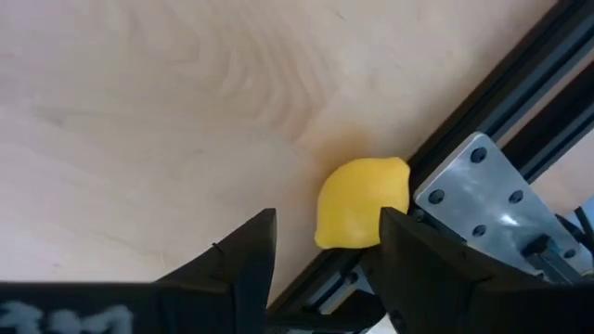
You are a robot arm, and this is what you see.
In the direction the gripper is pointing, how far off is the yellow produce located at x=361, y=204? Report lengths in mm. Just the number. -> 37
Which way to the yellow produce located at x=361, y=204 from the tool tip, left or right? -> right
